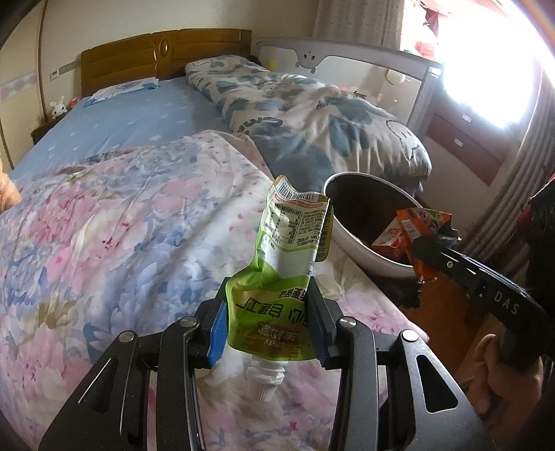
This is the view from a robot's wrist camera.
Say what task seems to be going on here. Items such as pouches and wrappers seem to be getting picked up from the bed and put into a round bin.
Estimate how far from the lens the point at (224, 241) is. Write numbers in words. twenty-two centimetres
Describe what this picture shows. A gripper with teal-tipped fingers holds a green pouch over a floral-covered bed, while another black gripper on the right holds an orange and red wrapper by a round container with a dark inside.
Of the point at (206, 322) and the green spouted drink pouch at pixel (284, 274), which has the smaller depth? the point at (206, 322)
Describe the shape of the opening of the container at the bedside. The container's opening is round.
